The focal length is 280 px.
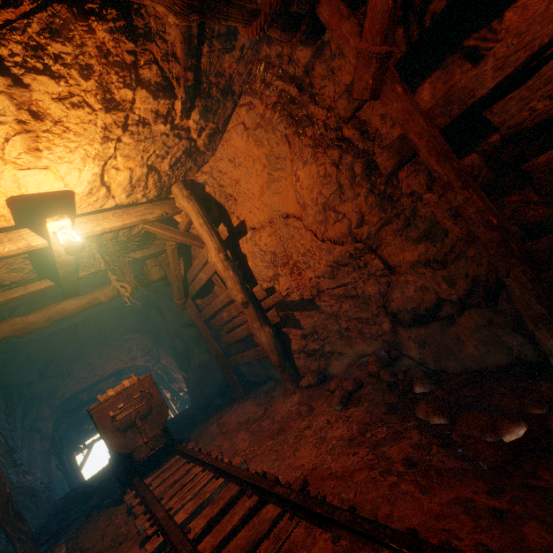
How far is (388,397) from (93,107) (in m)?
4.56

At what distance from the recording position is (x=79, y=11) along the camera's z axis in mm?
2168

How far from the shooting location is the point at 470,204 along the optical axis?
2.19 m

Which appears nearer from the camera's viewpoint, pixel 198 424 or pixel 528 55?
pixel 528 55

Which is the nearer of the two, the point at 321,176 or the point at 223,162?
the point at 321,176

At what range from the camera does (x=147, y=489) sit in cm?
385

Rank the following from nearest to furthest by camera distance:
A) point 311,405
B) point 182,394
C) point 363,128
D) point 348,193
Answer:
point 363,128, point 348,193, point 311,405, point 182,394

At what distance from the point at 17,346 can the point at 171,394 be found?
707 centimetres

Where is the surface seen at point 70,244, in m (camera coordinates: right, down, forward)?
(-2.62, -0.41, 3.60)

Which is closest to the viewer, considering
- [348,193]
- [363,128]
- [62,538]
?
[363,128]

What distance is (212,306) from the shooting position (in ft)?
21.5

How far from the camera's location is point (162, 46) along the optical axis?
9.40ft

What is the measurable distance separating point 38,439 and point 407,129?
14.8 meters

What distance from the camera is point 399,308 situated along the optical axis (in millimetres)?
3708

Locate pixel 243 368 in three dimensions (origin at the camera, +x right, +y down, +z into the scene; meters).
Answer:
(-0.95, 2.64, 8.11)

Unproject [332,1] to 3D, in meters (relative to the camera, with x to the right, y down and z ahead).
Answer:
(0.47, -2.29, 2.34)

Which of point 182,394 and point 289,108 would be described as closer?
point 289,108

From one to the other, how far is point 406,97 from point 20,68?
316 centimetres

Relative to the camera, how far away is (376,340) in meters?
4.28

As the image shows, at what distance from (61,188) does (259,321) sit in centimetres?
353

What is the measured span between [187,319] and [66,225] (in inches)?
223

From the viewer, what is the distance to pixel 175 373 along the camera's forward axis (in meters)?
12.7

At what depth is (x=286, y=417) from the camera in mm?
4318
